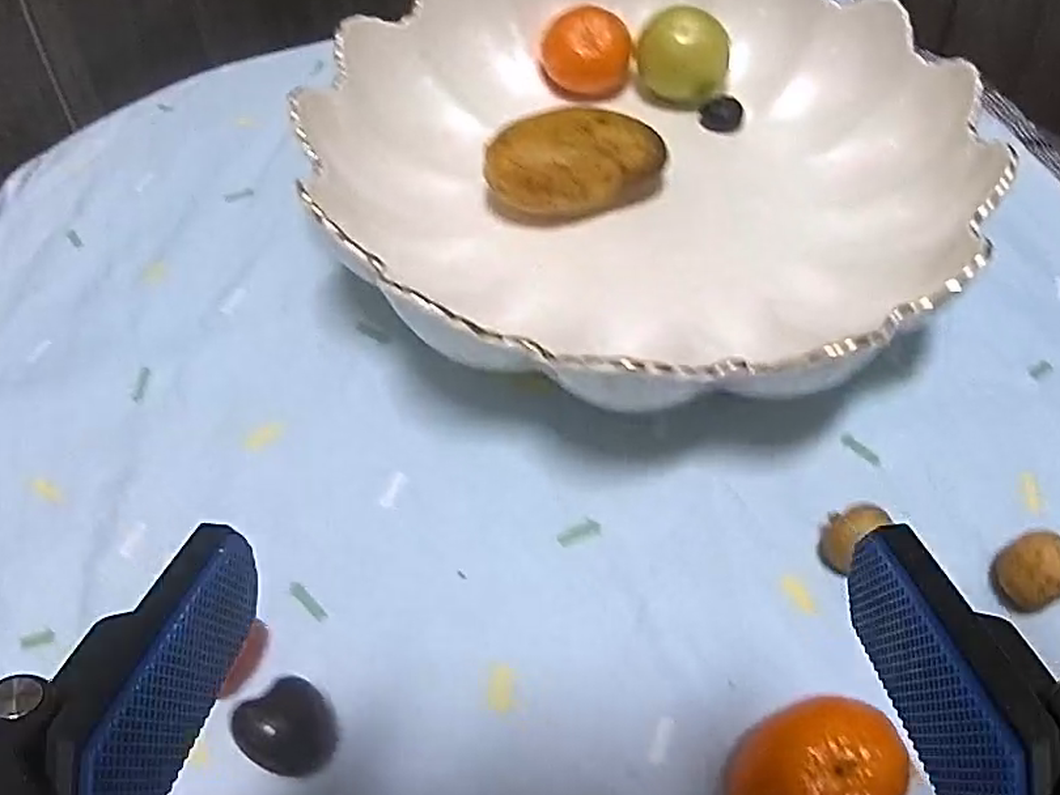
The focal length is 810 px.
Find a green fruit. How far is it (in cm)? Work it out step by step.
Location: (685, 54)
Endpoints: (635, 54), (729, 60)
Size in pixels = √((729 - 635)² + (60 - 54)²) = 94 px
Real size ≈ 4.6 cm
Depth = focal length × real size / size in pixels = 810 × 4.6 / 94 = 39.6 cm
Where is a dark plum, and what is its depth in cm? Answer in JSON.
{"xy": [285, 725], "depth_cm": 19.1}
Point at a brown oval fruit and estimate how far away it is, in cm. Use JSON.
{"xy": [573, 165], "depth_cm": 31.7}
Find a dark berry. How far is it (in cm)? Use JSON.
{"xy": [719, 113], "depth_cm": 37.3}
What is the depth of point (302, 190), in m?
0.259
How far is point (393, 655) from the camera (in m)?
0.226
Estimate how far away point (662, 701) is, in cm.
21.3
